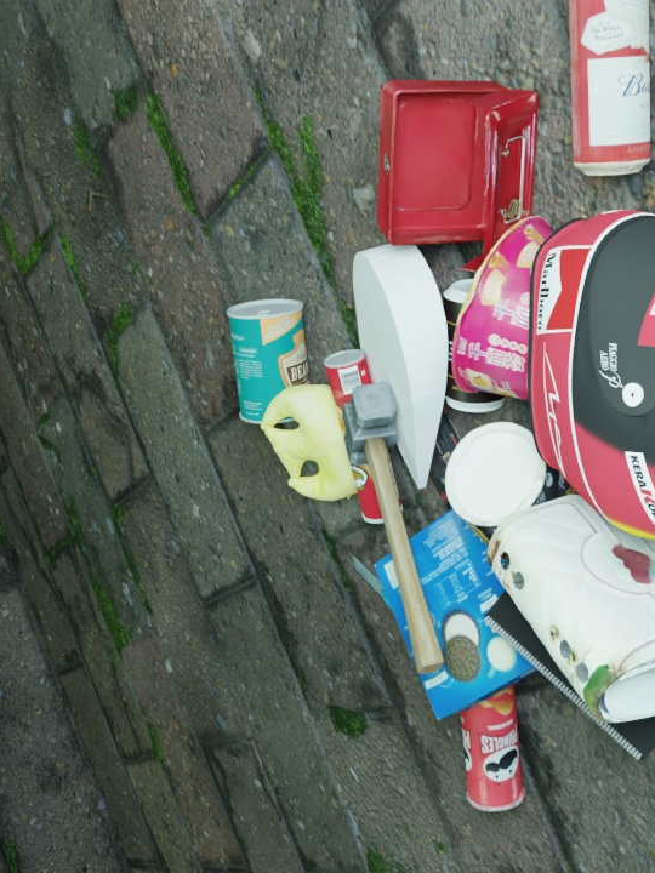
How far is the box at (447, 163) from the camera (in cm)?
108.3
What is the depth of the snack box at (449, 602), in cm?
121.6
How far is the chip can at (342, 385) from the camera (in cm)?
136.8
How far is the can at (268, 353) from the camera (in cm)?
147.7
